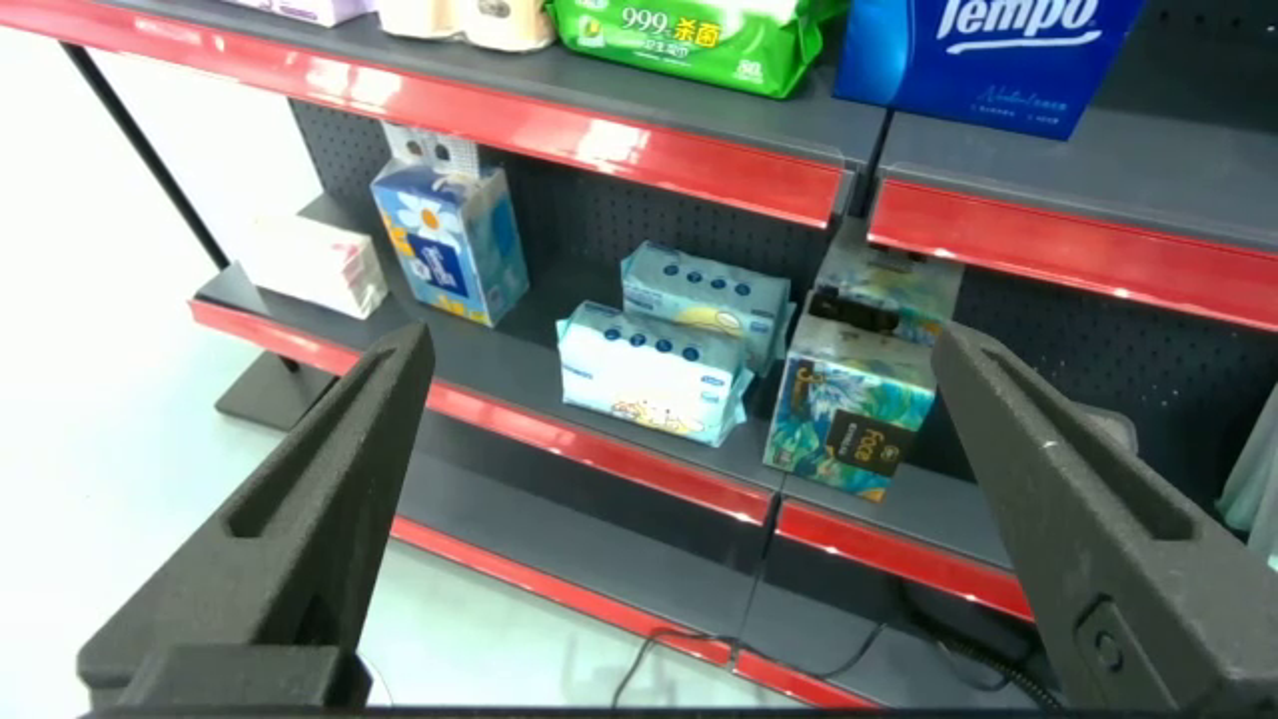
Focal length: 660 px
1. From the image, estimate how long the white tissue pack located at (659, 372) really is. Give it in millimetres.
Around 203 millimetres, longest side.
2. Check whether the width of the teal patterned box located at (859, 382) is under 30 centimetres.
yep
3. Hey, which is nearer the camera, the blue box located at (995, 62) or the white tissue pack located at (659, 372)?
It's the blue box.
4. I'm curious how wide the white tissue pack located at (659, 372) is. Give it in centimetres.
11.6 centimetres
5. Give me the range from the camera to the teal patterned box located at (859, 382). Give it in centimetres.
It's about 57.6 centimetres away.
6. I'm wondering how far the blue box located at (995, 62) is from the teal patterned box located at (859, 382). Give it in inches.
About 10.5 inches.
